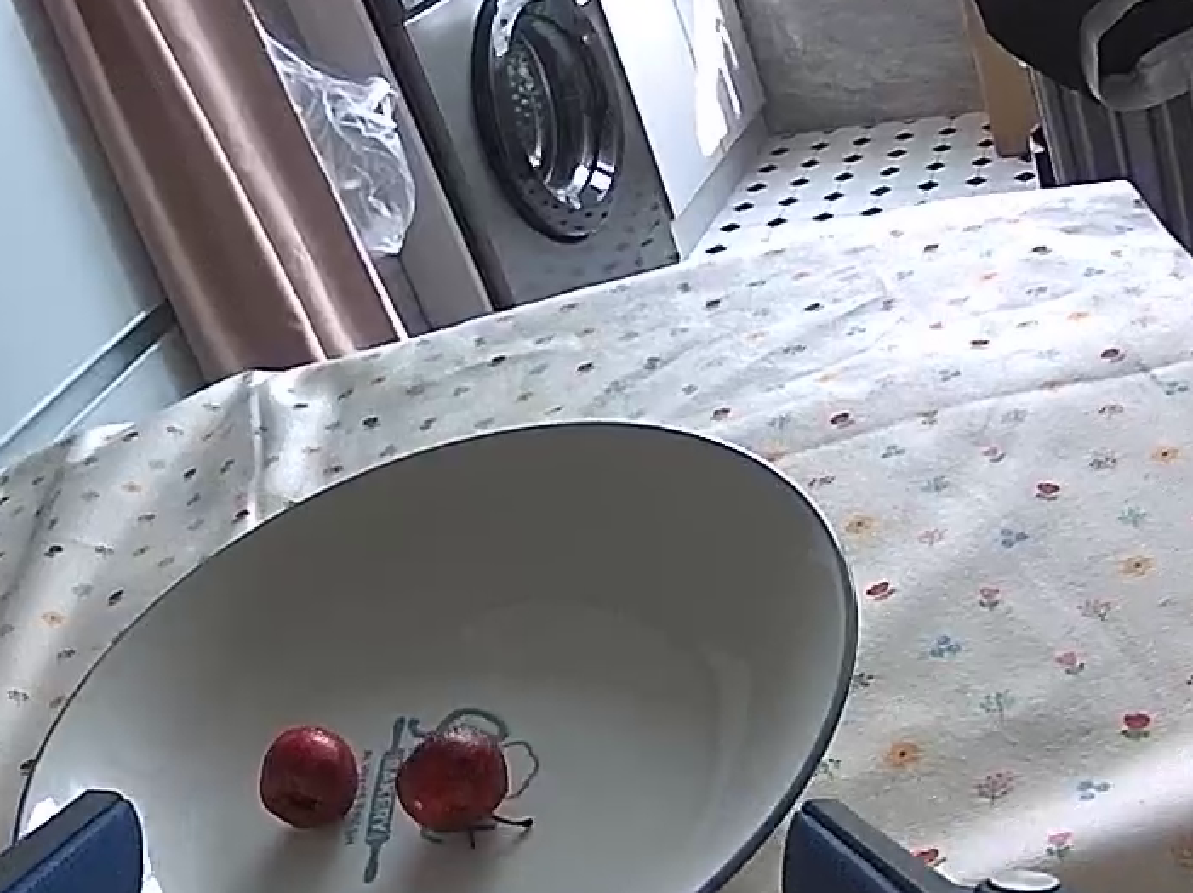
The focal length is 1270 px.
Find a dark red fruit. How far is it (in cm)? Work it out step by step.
Position in the image: (453, 781)
Edge pixels: (395, 779), (509, 779)
Span in the image = 509 - 395 = 114 px
Real span ~ 2.6 cm
Depth = focal length * real span / span in the image = 1270 * 2.6 / 114 = 29.0 cm
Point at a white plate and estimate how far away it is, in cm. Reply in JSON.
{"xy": [623, 596], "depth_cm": 32.9}
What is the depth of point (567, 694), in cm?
31.4
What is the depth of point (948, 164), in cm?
228.5
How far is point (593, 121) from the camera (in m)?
2.021
